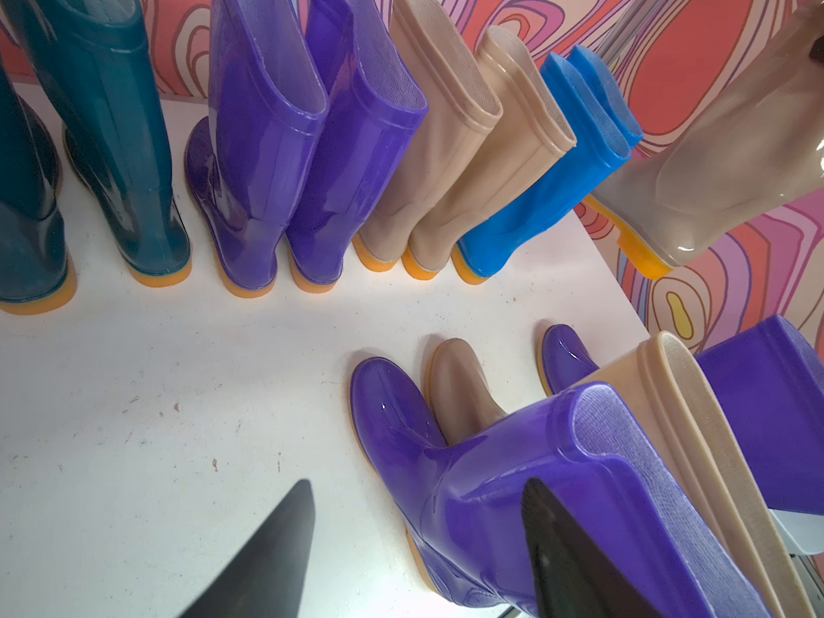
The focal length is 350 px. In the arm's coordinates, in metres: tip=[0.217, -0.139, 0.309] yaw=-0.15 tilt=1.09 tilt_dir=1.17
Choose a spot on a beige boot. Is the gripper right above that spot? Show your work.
Beige boot: pixel (531, 138)
Where the gripper would land: (282, 528)
Gap right in the image ≈ 0.141 m
Gap up in the image ≈ 0.296 m
Image right, in the arm's axes = (cos(yaw), sin(yaw)) = (cos(-0.15), sin(-0.15)) = (0.989, -0.149)
Image up, in the arm's axes = (-sin(yaw), cos(yaw)) = (0.149, 0.989)
Move = gap right × image right + gap up × image up = 0.141 × (0.989, -0.149) + 0.296 × (0.149, 0.989) = (0.184, 0.272) m
Target = tip + move = (0.217, -0.139) + (0.184, 0.272) = (0.401, 0.133) m
Length of the move = √(0.184² + 0.272²) = 0.328 m
Lined up (within 0.02 m)? 0.328 ≥ 0.02, so no
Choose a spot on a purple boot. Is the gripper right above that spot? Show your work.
Purple boot: pixel (249, 149)
Where the gripper would land: (282, 528)
Gap right in the image ≈ -0.085 m
Gap up in the image ≈ 0.193 m
Image right, in the arm's axes = (cos(yaw), sin(yaw)) = (cos(-0.15), sin(-0.15)) = (0.989, -0.149)
Image up, in the arm's axes = (-sin(yaw), cos(yaw)) = (0.149, 0.989)
Move = gap right × image right + gap up × image up = -0.085 × (0.989, -0.149) + 0.193 × (0.149, 0.989) = (-0.055, 0.204) m
Target = tip + move = (0.217, -0.139) + (-0.055, 0.204) = (0.162, 0.065) m
Length of the move = √((-0.055)² + 0.204²) = 0.211 m
Lined up (within 0.02 m)? 0.211 ≥ 0.02, so no
